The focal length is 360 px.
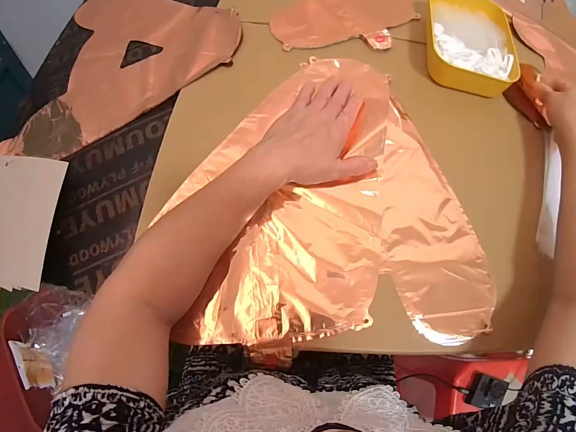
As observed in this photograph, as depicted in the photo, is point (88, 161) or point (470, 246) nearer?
point (470, 246)

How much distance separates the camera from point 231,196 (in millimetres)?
348

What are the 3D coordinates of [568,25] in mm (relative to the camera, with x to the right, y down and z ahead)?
(582, -387, 510)

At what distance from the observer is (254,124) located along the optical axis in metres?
0.438

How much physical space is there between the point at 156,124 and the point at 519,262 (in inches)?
19.51

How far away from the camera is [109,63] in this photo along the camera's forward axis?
0.496 meters

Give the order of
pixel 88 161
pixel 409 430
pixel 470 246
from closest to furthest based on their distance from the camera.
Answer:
pixel 409 430, pixel 470 246, pixel 88 161

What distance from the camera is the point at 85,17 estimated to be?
1.776 feet

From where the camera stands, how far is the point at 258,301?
0.366 metres

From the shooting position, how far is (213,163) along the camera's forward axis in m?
0.424

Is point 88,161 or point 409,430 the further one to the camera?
point 88,161

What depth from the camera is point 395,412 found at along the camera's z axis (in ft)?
0.948

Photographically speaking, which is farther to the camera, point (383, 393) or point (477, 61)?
point (477, 61)

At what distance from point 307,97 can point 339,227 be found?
0.172 meters

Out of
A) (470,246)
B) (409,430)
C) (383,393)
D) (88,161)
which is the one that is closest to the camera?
(409,430)

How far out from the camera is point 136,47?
1.653ft

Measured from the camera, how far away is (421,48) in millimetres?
496

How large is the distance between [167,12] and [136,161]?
11.60 inches

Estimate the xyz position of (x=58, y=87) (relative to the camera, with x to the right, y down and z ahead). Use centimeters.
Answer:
(-38.0, -19.5, 47.9)

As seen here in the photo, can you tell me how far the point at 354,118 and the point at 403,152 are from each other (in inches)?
2.92

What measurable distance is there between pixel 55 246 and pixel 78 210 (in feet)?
0.192

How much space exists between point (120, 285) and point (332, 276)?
210mm

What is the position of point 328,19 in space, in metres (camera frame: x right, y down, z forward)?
(0.058, -0.301, 0.498)
